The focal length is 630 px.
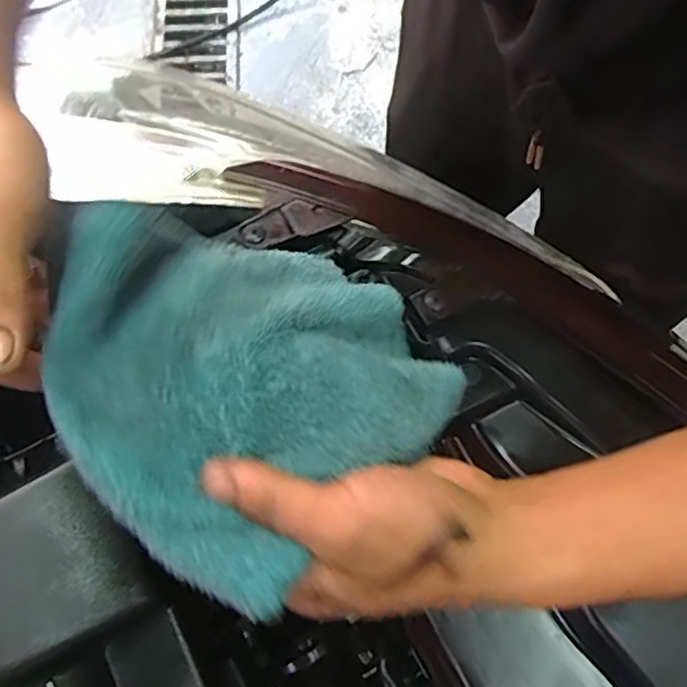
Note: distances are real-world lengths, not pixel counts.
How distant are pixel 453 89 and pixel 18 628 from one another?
52.0 centimetres

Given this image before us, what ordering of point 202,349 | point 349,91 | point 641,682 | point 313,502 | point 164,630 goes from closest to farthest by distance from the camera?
point 313,502
point 202,349
point 164,630
point 641,682
point 349,91

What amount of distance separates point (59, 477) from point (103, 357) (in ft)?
0.39

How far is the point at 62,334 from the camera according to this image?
0.872 feet

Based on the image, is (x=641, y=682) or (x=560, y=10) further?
(x=641, y=682)

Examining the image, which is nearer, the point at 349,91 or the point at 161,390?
the point at 161,390

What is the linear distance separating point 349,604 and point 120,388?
12.8cm

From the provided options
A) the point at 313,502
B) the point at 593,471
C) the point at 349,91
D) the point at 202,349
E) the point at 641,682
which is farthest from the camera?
the point at 349,91

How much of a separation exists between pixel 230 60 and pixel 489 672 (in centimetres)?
140.0

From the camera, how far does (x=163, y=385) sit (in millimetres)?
269

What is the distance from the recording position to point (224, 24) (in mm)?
1487

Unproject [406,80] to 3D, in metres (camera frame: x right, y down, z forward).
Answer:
(0.062, -0.259, 0.615)

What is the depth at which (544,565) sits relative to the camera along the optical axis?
229 millimetres

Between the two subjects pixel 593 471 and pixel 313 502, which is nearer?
pixel 313 502

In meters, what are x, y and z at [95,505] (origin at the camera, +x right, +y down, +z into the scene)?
(-0.139, 0.091, 0.355)

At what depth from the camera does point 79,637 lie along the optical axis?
32.7 cm

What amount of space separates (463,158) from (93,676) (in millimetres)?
531

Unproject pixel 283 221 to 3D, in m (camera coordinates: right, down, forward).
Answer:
(-0.038, -0.077, 0.395)

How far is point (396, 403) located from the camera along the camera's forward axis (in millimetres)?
286

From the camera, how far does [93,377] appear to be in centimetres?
26.6

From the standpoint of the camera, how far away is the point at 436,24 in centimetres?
53.1

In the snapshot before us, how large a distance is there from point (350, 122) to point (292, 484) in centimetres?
125.4

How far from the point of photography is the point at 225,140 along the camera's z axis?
0.43m
